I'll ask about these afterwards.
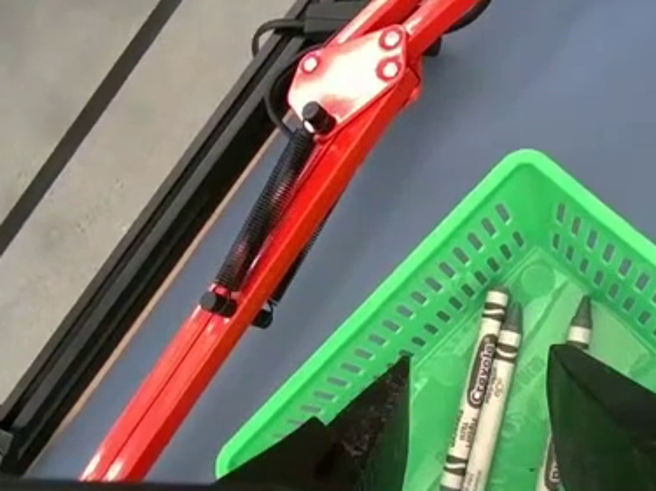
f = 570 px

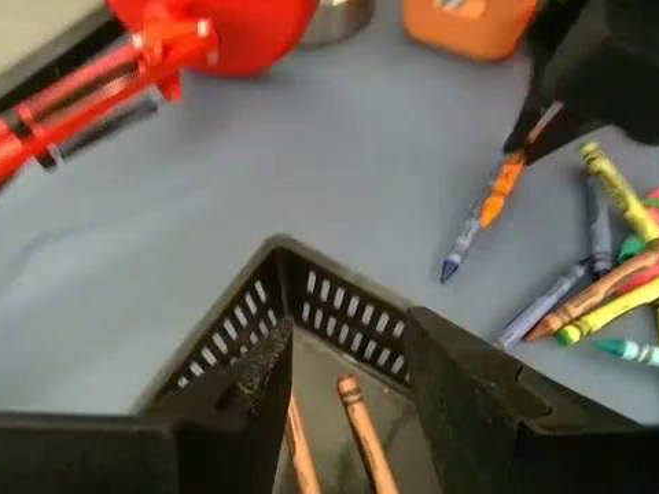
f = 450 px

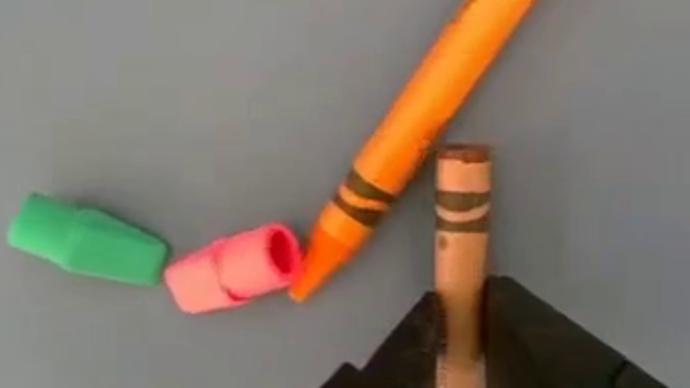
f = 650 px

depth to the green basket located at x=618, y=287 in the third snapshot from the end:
183mm
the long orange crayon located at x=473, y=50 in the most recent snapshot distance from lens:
98mm
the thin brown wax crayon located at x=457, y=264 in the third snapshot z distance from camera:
100mm
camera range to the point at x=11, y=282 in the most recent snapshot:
123mm
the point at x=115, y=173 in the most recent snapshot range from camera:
117mm
